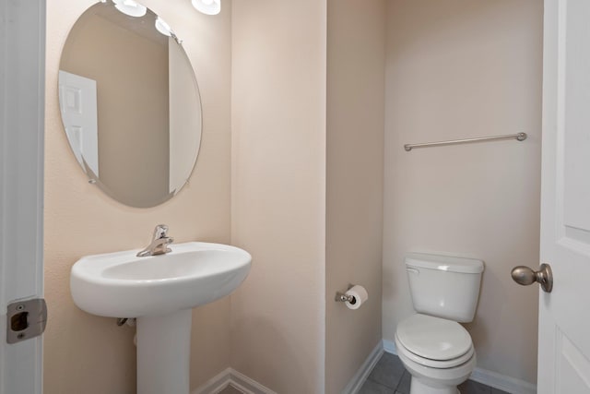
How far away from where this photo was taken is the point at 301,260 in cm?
123

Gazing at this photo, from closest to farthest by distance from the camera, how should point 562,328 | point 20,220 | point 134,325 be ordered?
point 20,220 → point 562,328 → point 134,325

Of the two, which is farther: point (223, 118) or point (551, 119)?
point (223, 118)

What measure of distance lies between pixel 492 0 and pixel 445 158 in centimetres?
94

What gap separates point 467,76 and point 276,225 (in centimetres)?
149

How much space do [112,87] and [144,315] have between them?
0.89 m

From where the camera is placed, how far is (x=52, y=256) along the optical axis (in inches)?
33.8

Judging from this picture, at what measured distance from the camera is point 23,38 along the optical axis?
0.33 m

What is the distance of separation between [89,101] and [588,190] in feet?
4.71

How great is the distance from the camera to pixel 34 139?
34cm

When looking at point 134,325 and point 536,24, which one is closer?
point 134,325

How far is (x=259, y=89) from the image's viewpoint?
53.2 inches

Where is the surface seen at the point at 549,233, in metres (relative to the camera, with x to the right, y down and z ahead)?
(0.60, 0.09, 0.58)

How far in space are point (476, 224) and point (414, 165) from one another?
0.51 meters

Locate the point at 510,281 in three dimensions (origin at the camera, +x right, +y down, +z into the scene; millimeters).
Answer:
(1238, 488, 1426)

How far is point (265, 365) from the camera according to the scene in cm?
132

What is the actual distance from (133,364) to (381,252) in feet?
5.05

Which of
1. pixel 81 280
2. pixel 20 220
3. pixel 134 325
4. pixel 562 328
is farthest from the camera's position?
pixel 134 325

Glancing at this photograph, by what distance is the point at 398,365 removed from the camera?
1620 mm

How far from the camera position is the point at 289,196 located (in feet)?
4.15

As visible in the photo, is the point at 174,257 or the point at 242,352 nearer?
the point at 174,257

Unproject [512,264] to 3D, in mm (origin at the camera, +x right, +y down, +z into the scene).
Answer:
(1249, 387, 1427)

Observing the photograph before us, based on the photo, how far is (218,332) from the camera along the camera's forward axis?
1.40 meters
